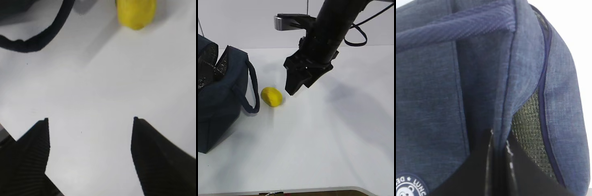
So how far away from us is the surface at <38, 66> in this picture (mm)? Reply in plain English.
Relative to the camera, the surface at <38, 66> sits at a depth of 278 millimeters.
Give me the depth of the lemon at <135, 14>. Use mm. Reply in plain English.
In camera coordinates, the lemon at <135, 14> has a depth of 210 millimeters.
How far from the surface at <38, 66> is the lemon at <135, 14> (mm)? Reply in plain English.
The straight-line distance between the lemon at <135, 14> and the surface at <38, 66> is 147 millimeters.
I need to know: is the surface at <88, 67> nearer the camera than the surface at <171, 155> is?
No.
